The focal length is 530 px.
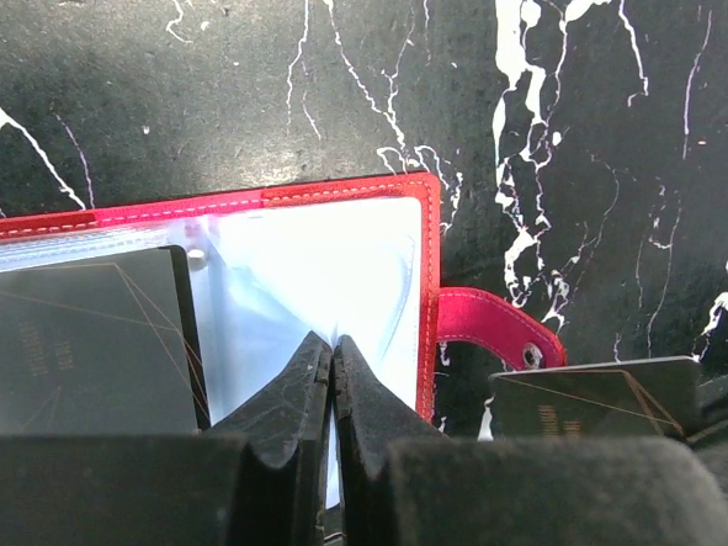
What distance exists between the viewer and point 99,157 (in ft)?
0.421

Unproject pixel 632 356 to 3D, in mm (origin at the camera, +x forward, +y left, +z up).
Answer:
(256, -127, -40)

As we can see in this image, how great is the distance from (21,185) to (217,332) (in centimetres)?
6.3

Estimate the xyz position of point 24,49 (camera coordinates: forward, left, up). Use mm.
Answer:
(114, 76, 50)

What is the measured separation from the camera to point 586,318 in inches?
9.12

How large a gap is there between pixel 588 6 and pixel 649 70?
0.040 meters

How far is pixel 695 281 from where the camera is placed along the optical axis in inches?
10.14

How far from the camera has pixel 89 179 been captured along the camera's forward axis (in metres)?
0.129

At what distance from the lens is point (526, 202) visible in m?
0.194

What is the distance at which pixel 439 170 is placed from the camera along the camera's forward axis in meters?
0.173

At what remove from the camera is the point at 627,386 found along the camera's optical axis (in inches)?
5.88

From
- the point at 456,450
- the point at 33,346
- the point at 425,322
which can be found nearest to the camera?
the point at 456,450

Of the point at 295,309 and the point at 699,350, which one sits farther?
the point at 699,350

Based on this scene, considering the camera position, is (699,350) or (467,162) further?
(699,350)

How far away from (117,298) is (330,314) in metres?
0.063

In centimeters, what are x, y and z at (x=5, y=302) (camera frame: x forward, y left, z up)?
(12.9, 9.1, -0.7)

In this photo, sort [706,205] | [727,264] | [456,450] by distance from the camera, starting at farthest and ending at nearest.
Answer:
[727,264] → [706,205] → [456,450]

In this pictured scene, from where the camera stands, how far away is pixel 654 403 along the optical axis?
5.91 inches

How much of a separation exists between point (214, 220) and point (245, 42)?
4.7 centimetres

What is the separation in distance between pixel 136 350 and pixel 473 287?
117 millimetres

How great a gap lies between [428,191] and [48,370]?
0.403 feet

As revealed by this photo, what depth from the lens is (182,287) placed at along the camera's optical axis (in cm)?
14.6
